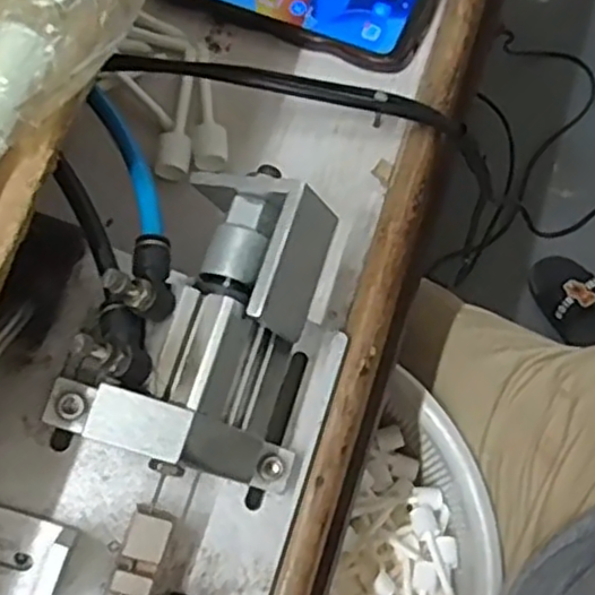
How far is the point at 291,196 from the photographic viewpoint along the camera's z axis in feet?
1.034

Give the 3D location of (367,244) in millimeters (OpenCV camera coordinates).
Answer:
(38, -28, 404)

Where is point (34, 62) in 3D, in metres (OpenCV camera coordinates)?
(-0.089, -0.080, 0.265)

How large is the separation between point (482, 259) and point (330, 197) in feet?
2.451

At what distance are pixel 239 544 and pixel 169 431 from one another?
0.093 m

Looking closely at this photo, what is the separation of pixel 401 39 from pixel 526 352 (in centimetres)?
25.0

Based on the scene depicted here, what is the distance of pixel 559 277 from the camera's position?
108.5 centimetres

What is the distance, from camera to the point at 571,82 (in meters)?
1.222

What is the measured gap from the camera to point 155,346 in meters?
0.302

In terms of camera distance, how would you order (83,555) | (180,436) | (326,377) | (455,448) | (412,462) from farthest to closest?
(412,462), (455,448), (326,377), (83,555), (180,436)

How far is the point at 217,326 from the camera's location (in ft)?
0.975

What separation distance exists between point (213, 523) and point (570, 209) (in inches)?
38.40

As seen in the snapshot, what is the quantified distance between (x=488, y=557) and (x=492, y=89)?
0.813 meters

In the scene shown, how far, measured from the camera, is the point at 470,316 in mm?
604

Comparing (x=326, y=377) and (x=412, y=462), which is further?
(x=412, y=462)

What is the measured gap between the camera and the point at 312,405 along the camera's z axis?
36.7 centimetres

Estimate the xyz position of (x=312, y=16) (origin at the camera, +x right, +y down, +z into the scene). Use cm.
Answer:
(0.9, -16.1, 43.7)

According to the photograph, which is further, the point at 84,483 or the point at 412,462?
the point at 412,462

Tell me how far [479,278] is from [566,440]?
2.066 ft

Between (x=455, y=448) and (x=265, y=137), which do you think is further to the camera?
(x=455, y=448)

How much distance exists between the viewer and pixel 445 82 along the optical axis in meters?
0.421

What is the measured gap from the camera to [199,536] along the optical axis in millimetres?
344

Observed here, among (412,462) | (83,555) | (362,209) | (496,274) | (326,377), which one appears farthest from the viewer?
(496,274)
